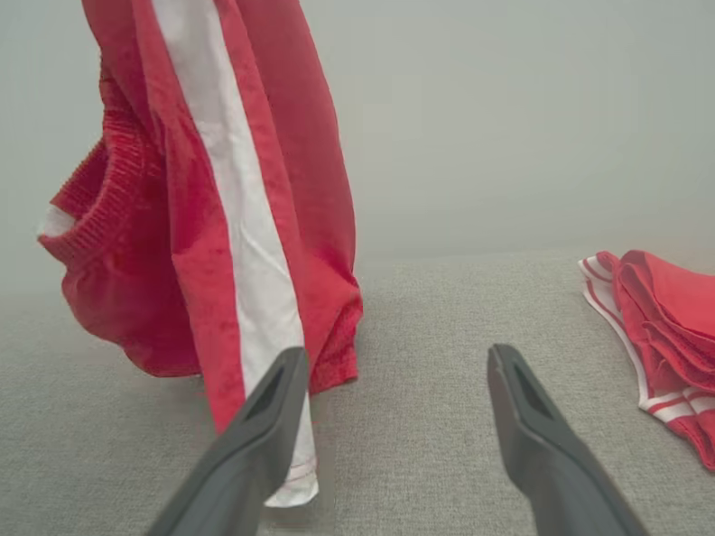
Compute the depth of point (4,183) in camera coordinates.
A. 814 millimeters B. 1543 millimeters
A.
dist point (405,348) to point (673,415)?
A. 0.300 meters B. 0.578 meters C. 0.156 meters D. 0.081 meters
C.
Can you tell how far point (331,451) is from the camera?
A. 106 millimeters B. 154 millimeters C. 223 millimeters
C.
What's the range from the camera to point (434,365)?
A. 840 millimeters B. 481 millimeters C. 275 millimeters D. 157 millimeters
C.
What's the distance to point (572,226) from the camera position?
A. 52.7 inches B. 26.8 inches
B.
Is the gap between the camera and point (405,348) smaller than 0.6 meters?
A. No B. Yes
B.
